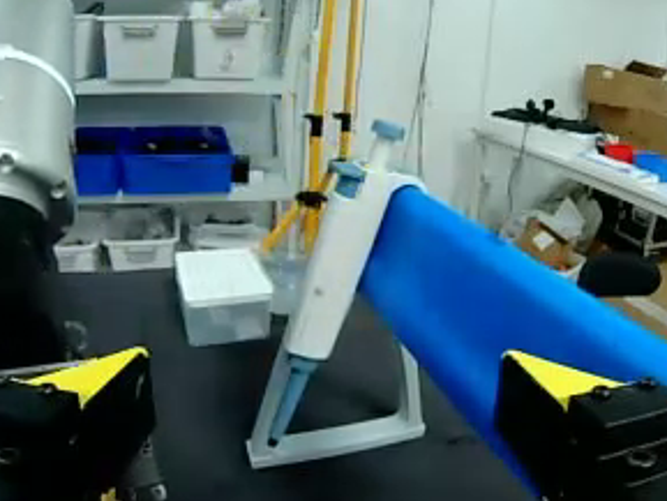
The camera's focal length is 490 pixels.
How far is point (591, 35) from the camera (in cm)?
292.6
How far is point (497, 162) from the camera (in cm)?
280.4
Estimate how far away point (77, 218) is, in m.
1.930
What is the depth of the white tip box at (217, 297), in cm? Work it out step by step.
Real size: about 10.3 cm
Opposite edges: (180, 300), (270, 293)
Size in the image = sqrt((270 - 180)^2 + (300 - 293)^2) = 90 px
Depth = focal length * real size / size in the image = 490 * 10.3 / 90 = 56.1 cm
